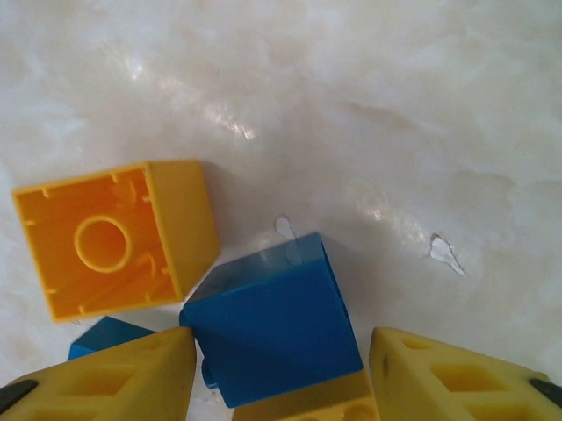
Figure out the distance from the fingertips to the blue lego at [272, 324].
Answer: 1.0 centimeters
